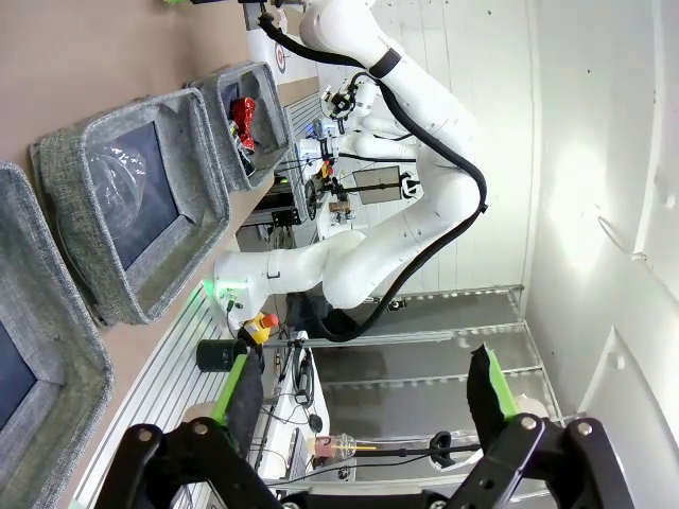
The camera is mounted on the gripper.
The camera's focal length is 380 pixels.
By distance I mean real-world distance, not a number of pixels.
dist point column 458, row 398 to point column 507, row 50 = 3.31m
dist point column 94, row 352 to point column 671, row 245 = 2.57m
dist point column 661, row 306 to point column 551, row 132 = 2.03m
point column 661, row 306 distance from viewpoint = 1.77m
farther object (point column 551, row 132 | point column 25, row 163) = point column 551, row 132
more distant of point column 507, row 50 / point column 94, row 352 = point column 507, row 50
